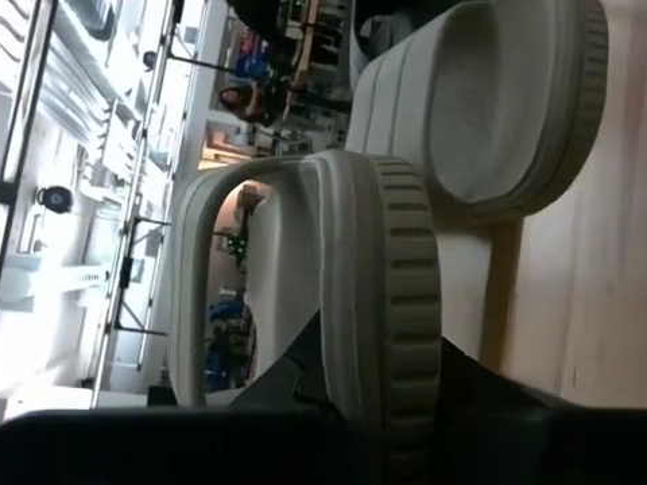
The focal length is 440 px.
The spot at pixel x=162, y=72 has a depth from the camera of 3.8 m.
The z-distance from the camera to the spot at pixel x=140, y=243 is 3.8 m.
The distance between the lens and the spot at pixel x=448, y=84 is 0.2 m.
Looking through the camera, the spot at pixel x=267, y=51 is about 3.6 m away.
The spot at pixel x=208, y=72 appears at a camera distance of 3.9 m.
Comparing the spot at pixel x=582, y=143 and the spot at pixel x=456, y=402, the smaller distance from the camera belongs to the spot at pixel x=456, y=402.
